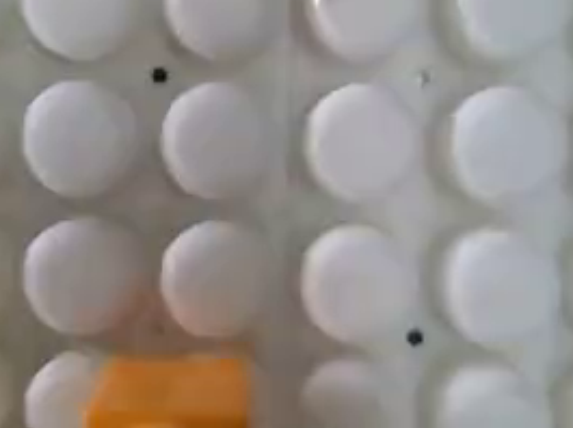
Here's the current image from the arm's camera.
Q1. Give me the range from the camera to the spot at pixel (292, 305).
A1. 7.7in

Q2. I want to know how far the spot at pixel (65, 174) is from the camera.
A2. 7.3in

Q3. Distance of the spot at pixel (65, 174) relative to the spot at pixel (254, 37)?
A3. 2.0in

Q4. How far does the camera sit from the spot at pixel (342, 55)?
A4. 7.3in

